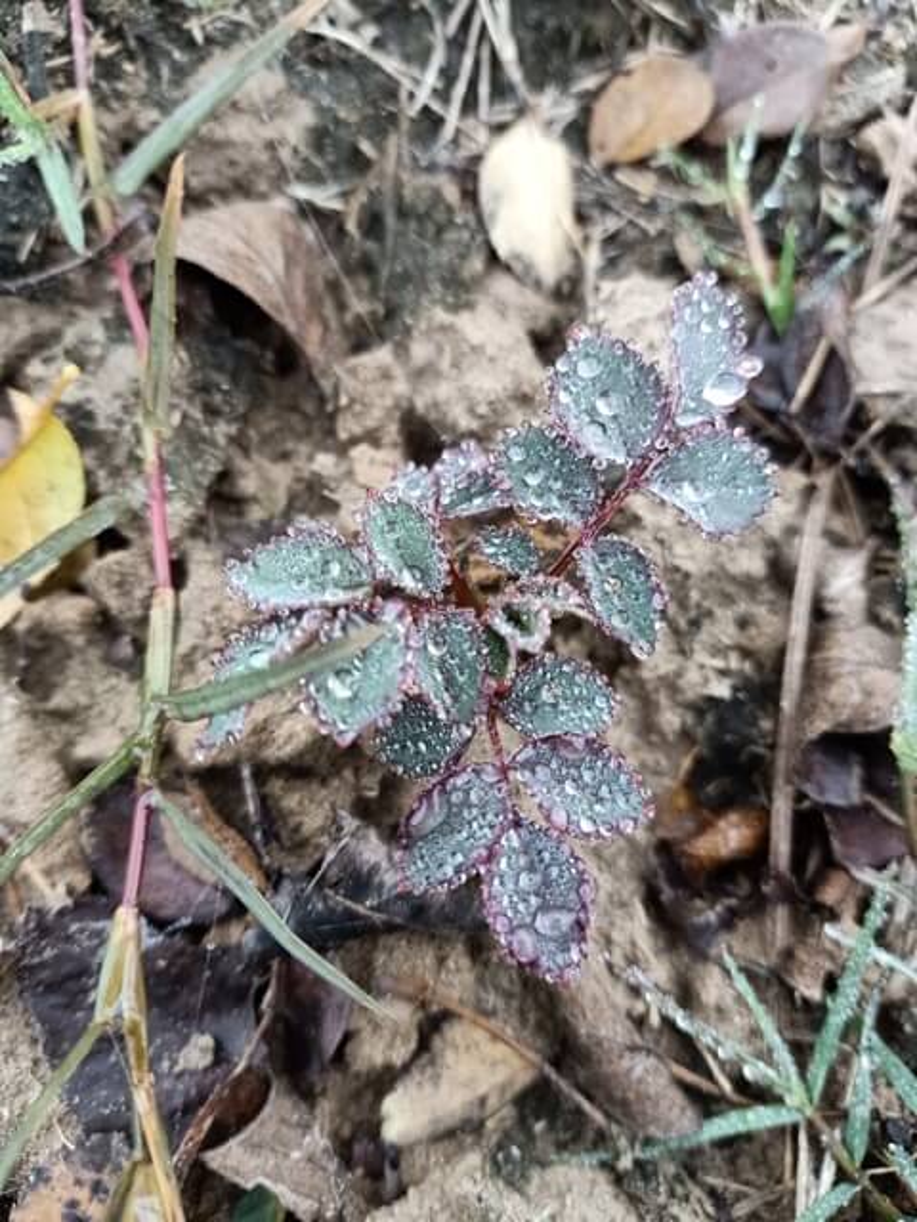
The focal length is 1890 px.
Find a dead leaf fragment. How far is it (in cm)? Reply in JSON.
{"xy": [530, 203], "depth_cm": 35.6}
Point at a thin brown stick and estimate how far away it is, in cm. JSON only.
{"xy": [793, 694], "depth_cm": 32.4}
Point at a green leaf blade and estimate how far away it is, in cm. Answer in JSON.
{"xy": [845, 999], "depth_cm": 29.5}
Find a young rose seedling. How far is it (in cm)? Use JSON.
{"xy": [507, 631], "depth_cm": 27.5}
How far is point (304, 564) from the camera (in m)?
0.27
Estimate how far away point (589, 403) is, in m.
0.28
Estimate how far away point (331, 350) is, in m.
0.34
